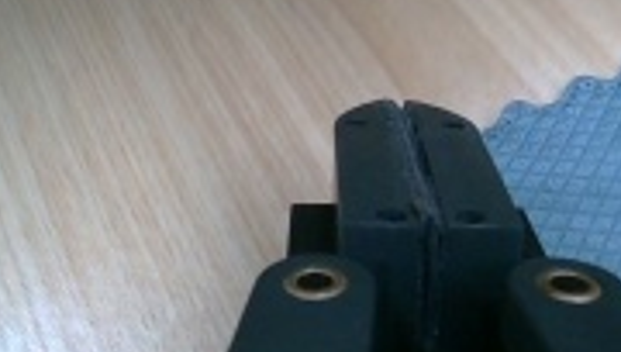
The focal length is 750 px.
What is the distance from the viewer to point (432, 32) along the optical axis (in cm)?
14.3

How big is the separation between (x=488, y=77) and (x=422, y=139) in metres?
0.05

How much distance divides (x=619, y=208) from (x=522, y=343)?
0.06 meters

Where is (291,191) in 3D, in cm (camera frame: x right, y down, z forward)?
(-0.3, 0.2, 12.6)

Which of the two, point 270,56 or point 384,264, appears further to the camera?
point 270,56

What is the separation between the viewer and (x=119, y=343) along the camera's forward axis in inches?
4.49

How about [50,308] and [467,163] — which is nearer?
[467,163]

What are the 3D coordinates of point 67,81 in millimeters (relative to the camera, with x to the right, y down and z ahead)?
(-44, -17, 138)

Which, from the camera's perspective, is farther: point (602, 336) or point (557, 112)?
point (557, 112)

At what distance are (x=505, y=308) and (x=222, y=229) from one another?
0.198 ft

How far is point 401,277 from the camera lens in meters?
0.08

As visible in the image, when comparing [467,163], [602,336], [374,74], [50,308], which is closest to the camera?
[602,336]

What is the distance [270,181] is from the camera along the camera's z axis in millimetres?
127

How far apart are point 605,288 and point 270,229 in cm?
6.2

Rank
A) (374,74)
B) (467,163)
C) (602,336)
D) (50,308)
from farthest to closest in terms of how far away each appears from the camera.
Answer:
(374,74) > (50,308) > (467,163) > (602,336)

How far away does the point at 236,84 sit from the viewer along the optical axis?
137 mm

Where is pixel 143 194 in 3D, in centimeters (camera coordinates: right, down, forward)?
(-2.8, 0.3, 12.6)

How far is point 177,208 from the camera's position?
125mm

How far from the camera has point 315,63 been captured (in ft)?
0.46

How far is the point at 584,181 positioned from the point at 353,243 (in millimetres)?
63

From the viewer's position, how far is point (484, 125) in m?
0.13

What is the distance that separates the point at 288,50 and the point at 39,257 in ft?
0.19

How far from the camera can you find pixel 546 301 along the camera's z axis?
2.73 inches
